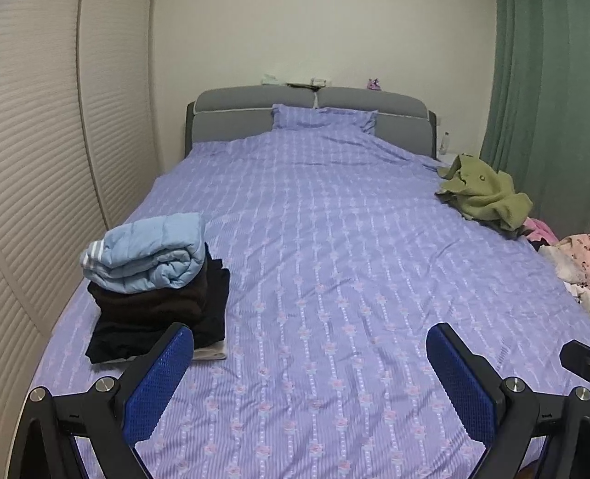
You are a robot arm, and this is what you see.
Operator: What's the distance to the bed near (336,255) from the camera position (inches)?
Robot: Approx. 32.1 in
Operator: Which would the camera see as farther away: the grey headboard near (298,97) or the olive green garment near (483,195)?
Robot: The grey headboard
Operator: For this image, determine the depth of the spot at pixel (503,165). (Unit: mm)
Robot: Approx. 1757 mm
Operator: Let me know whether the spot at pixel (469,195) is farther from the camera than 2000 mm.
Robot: No
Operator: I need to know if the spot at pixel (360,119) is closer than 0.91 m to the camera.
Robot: No
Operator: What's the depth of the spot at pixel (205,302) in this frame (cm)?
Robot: Approx. 52.8 cm
